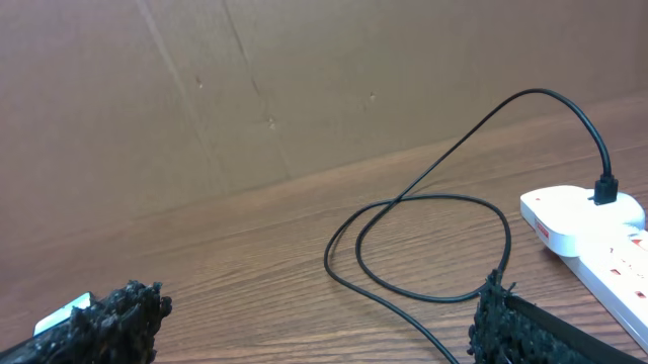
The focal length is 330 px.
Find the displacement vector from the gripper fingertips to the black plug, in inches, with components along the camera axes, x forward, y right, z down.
6.5, 8.9, -1.1
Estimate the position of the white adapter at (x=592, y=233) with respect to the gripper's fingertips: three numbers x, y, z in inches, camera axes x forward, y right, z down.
6.5, 8.5, 0.3
